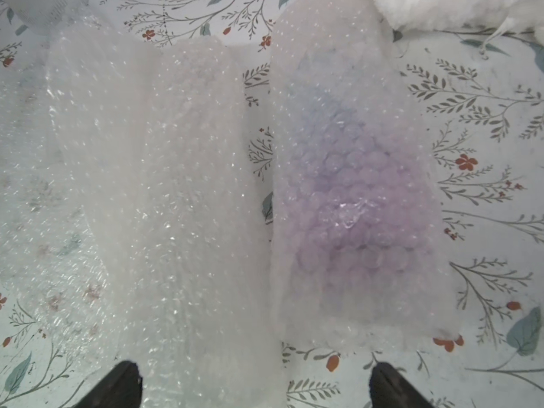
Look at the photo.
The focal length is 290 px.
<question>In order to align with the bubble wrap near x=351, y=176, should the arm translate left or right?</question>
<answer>right</answer>
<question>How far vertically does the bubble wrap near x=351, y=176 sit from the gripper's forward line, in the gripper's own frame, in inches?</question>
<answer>1.6 inches up</answer>
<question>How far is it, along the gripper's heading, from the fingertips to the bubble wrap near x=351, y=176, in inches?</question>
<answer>about 3.0 inches</answer>
